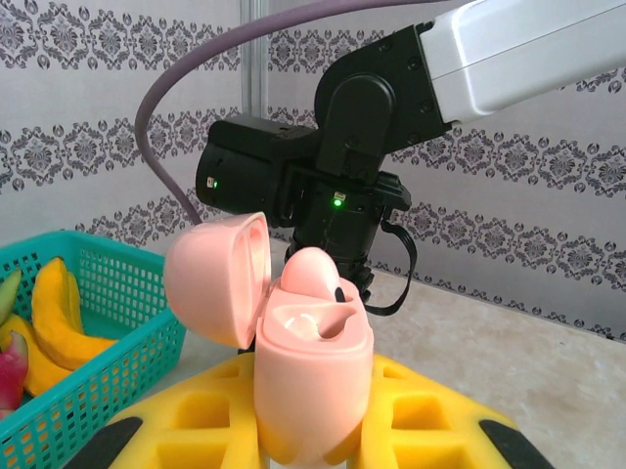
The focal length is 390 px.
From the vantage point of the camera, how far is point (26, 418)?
0.245m

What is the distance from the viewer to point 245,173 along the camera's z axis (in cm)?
25.1

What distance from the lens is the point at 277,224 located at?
260 mm

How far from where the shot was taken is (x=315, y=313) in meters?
0.073

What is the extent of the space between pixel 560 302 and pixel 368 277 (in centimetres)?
48.0

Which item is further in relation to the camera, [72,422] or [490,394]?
[490,394]

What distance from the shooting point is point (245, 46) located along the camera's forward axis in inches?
27.74

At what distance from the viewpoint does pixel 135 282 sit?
0.458 m

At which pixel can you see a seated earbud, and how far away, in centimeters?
[311, 269], 8.0 centimeters

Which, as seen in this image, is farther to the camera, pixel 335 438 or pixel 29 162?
pixel 29 162

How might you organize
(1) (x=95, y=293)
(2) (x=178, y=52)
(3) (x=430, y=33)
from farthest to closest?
(2) (x=178, y=52)
(1) (x=95, y=293)
(3) (x=430, y=33)

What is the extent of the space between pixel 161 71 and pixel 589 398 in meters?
0.699

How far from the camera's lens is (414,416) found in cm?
7.2

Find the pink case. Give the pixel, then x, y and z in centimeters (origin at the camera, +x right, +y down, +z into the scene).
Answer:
(313, 362), at (0.1, 1.9, 5.9)

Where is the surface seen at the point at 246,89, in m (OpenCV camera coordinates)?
(-0.114, -0.285, 0.737)

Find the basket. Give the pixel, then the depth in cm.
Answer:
[117,293], 47.1 cm

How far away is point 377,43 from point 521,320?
0.490 meters

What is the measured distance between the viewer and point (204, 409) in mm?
71

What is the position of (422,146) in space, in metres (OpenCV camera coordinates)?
(0.190, -0.151, 0.632)
